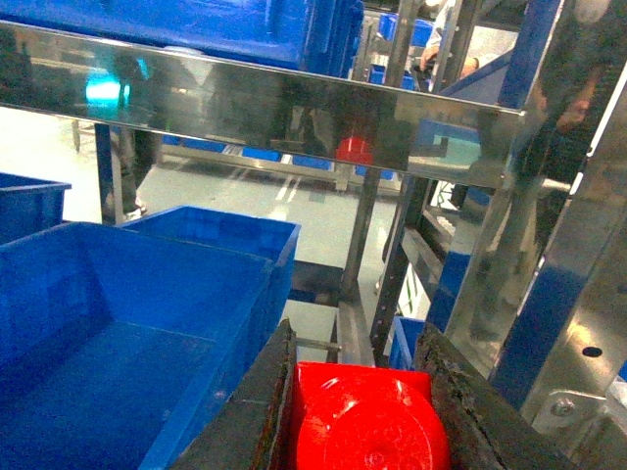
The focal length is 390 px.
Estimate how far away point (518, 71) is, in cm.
20.2
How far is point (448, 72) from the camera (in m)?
0.84
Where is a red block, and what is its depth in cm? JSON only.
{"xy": [364, 417], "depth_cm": 7.0}
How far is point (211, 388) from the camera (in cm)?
33.3
